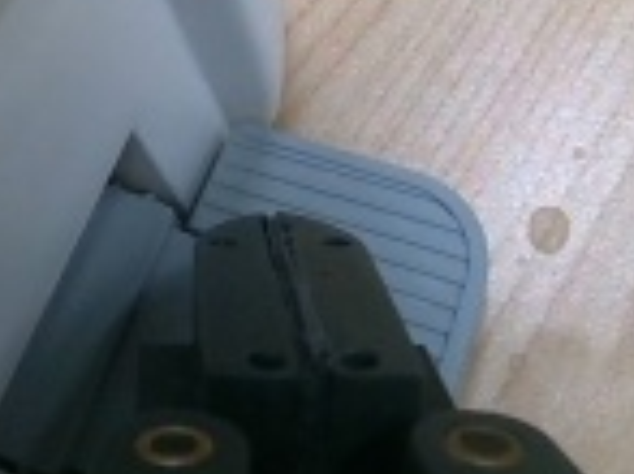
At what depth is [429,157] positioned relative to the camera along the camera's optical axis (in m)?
0.130

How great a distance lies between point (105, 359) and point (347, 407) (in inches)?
1.02

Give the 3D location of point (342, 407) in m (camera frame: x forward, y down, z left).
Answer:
(0.075, 0.013, -0.002)

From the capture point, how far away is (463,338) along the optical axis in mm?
114

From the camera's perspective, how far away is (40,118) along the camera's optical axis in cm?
8.0

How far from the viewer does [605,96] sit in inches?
5.11

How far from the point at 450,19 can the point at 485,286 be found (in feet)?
0.140

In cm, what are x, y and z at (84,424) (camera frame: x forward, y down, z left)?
(8.5, 1.8, 2.2)

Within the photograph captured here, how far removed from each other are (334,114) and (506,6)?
0.029 meters

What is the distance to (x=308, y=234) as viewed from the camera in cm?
9.7

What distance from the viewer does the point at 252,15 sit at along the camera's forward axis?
110 mm

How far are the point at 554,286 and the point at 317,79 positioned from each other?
4.4cm

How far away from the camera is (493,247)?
12.4cm

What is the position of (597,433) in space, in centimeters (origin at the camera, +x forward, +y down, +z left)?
(11.4, 2.3, -3.2)

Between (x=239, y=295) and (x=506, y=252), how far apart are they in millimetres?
49

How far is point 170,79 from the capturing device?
4.14 inches

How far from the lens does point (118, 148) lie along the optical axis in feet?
0.324

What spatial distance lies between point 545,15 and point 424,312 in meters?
0.050
